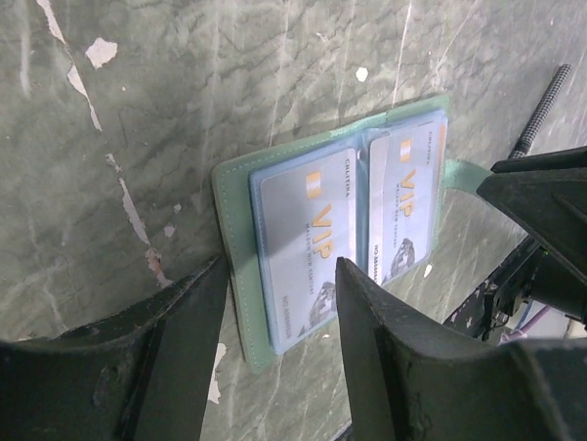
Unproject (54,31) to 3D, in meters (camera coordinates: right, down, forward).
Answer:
(-0.063, -0.049, 0.100)

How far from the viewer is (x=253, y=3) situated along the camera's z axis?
5.22 inches

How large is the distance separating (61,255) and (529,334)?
587 millimetres

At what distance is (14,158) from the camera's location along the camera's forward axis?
102 millimetres

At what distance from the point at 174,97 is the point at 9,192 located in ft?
0.179

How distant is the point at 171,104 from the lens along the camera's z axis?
125mm

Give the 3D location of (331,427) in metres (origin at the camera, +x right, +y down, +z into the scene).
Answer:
(0.026, 0.139, 0.255)

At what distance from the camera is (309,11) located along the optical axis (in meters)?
0.148

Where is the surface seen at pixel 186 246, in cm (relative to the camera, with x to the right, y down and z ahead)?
(-4.0, 1.0, 14.4)

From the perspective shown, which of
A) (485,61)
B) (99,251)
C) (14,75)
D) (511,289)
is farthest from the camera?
(511,289)

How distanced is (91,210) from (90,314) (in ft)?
0.118

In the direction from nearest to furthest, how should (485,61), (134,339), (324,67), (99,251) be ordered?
(134,339)
(99,251)
(324,67)
(485,61)

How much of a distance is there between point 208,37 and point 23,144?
6.4cm

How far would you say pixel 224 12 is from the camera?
0.417 feet

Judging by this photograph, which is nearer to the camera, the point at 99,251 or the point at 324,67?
the point at 99,251

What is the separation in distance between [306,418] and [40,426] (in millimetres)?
212

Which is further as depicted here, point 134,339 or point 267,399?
point 267,399

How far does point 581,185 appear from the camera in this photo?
179 mm

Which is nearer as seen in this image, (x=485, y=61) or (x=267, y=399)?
(x=267, y=399)

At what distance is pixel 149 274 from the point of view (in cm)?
13.7

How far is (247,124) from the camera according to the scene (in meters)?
0.146

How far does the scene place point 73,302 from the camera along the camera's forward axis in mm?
123

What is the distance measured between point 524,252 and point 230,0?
1.310ft
